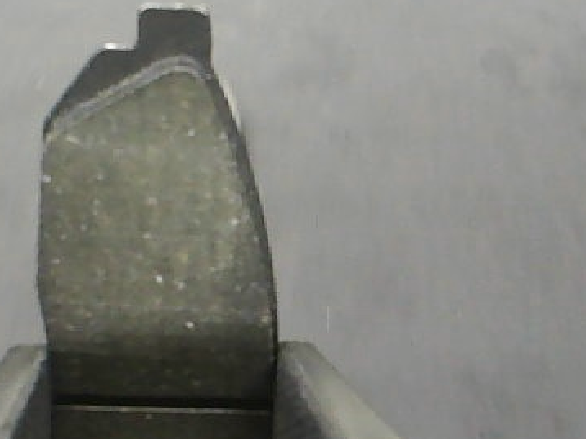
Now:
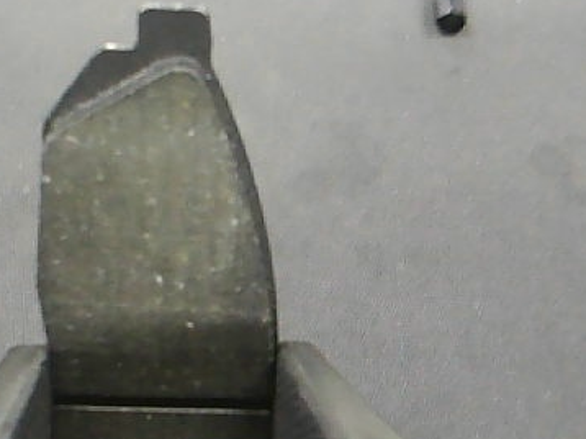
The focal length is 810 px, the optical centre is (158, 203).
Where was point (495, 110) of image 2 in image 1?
[452, 23]
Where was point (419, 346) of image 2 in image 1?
[379, 203]
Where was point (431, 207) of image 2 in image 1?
[394, 98]
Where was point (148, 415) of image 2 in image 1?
moved
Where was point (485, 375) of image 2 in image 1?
[432, 224]
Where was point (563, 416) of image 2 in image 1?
[496, 253]
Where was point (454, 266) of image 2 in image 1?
[411, 143]
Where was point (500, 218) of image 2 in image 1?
[452, 107]
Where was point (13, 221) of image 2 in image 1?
[30, 108]
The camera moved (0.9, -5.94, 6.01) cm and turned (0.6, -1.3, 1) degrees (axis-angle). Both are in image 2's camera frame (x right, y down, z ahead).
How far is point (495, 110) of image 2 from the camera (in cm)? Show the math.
Same point in image 1: (452, 23)
Lens distortion: small
With the camera's turn undone = (452, 23) rotated by (-0.6, 1.3, -1) degrees = (469, 25)
Parallax in y = 25 - 110 = -85 px
Pixels from centre = 25 - 203 = -178 px
Depth = (focal length × move down - pixels from centre × move ahead) / parallax = (810 × (-5.94) - (-178) × 6.01) / (-85) = (-4811.4 - (-1069.78)) / (-85) = -3741.62 / (-85) = 44.0 cm
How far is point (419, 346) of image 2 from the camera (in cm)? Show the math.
Same point in image 1: (379, 203)
Lens distortion: small
With the camera's turn undone = (379, 203) rotated by (-0.6, 1.3, -1) degrees = (399, 207)
Parallax in y = 207 - 346 = -139 px
Pixels from centre = 207 - 203 = 4 px
Depth = (focal length × move down - pixels from centre × move ahead) / parallax = (810 × (-5.94) - 4 × 6.01) / (-139) = (-4811.4 - 24.04) / (-139) = -4835.44 / (-139) = 34.8 cm
